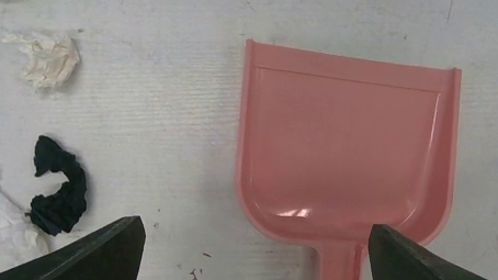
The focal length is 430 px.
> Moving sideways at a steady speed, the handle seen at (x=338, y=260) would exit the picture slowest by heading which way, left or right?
left
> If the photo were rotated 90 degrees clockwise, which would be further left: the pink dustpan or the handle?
the handle
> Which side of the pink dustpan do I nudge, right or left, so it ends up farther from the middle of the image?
left
